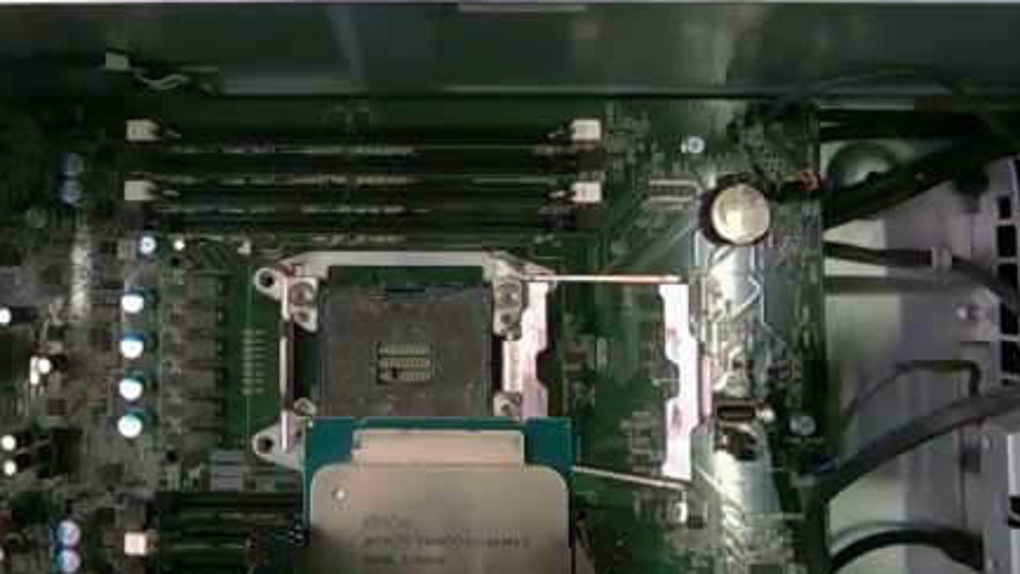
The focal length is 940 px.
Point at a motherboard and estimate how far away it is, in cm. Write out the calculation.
Pixel: (217, 274)
Edges: (11, 370), (822, 384)
Apparent span = sqrt((822 - 11)^2 + (384 - 370)^2) = 811 px
Actual span: about 27.5 cm
Depth = focal length * actual span / apparent span = 940 * 27.5 / 811 = 31.9 cm
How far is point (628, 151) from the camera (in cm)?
32.1
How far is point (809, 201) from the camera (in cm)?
31.8
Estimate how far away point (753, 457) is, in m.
0.307
